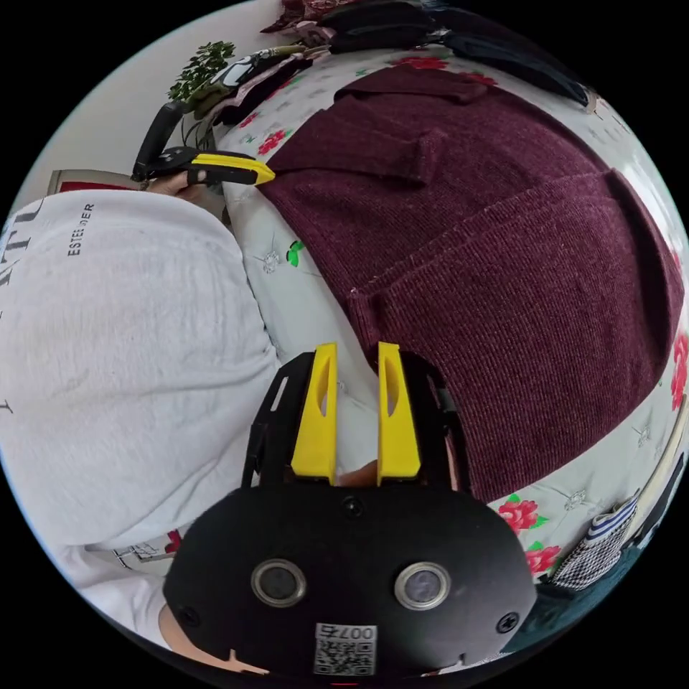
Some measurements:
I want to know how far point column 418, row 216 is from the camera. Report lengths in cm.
Depth: 16.6 cm.
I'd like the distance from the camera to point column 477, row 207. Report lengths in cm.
It's about 13.9 cm away.
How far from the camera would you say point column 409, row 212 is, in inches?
About 6.6 in from the camera.
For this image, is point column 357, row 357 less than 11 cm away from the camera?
No
